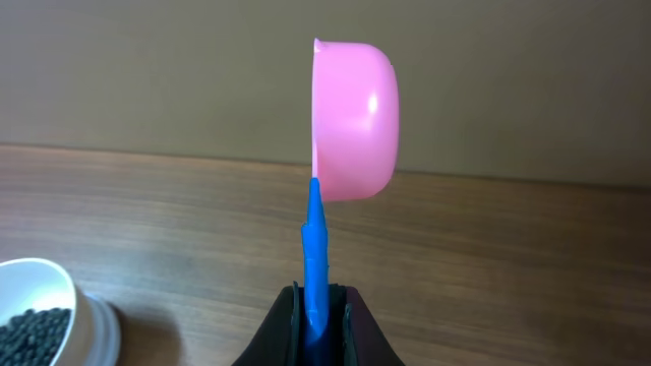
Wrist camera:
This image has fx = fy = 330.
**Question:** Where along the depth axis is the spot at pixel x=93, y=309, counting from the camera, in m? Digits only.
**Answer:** 0.366

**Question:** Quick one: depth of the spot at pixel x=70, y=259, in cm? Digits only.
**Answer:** 46.2

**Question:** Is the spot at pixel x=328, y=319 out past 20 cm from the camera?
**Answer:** no

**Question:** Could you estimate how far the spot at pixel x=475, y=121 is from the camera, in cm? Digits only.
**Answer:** 42.6

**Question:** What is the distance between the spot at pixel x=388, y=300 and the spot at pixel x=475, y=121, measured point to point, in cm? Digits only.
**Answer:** 25.4

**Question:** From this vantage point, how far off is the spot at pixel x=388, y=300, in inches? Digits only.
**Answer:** 15.8

